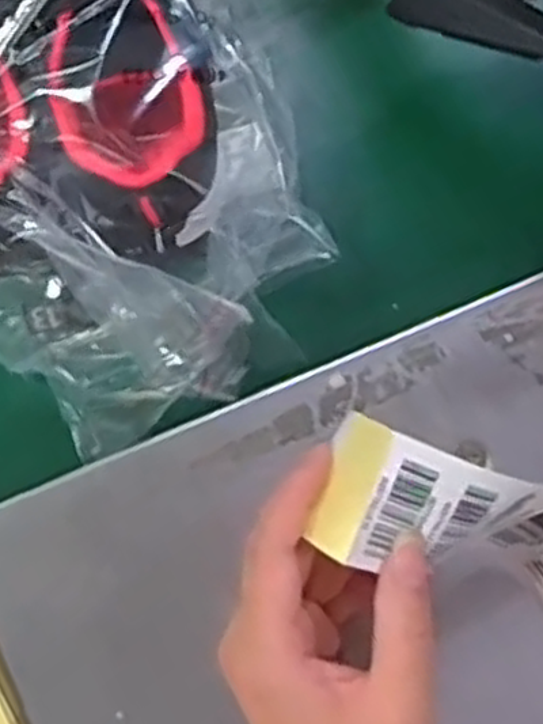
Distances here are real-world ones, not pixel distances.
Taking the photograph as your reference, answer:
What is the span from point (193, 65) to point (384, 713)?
0.264m

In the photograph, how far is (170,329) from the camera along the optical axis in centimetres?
37.3

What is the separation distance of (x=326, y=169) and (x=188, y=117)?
9.6 centimetres

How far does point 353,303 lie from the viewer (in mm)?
456

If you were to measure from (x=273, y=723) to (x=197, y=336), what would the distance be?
0.143 metres

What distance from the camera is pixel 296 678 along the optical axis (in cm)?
35.3

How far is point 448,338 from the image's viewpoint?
440 mm

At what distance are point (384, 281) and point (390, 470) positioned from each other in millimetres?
140

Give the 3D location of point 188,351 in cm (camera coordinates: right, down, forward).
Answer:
(-3.4, -0.5, 37.6)

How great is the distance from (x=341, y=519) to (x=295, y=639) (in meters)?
0.045

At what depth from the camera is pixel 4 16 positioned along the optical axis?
0.386 meters

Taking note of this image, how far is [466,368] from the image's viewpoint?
44.0cm

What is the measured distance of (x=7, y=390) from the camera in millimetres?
438

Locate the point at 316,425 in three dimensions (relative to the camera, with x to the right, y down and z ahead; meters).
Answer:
(0.019, 0.027, 0.434)

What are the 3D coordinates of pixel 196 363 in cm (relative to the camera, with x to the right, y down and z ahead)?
(-3.1, 0.0, 37.8)

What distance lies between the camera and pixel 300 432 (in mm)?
433

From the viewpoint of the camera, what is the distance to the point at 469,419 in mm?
440
